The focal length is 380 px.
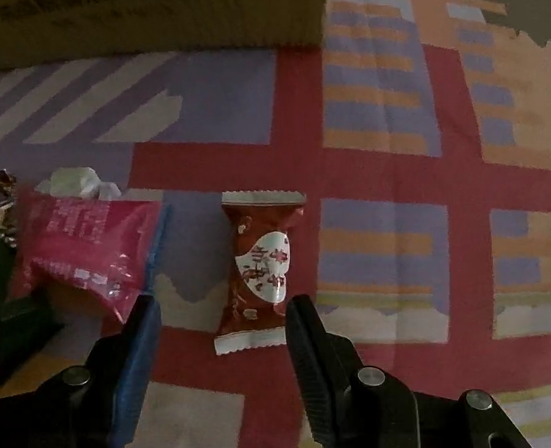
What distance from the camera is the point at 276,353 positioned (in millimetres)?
151

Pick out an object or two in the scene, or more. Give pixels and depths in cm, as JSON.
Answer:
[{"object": "red snack packet", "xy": [261, 266], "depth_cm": 14.3}, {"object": "pink packet", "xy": [89, 242], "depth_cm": 14.2}]

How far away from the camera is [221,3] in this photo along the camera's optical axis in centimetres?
15.6

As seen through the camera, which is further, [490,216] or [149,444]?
[490,216]

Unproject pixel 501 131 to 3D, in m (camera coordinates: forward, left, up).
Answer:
(0.179, -0.128, 0.049)

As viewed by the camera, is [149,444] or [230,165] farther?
[230,165]

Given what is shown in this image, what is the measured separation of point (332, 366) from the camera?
8.6 cm

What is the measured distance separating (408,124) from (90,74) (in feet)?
0.603

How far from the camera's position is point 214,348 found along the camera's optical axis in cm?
15.2

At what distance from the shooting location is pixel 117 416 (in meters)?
0.066

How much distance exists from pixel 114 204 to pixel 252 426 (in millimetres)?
114

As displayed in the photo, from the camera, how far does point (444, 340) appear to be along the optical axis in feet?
0.495

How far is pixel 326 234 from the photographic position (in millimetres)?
165

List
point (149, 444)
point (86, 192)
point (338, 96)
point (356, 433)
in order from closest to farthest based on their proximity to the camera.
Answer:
point (356, 433), point (149, 444), point (86, 192), point (338, 96)

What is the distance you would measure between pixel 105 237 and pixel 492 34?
0.261m

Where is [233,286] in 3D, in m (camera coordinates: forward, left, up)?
(0.143, 0.016, -0.024)

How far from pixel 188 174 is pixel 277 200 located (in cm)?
4.7

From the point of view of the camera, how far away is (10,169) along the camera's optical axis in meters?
0.178
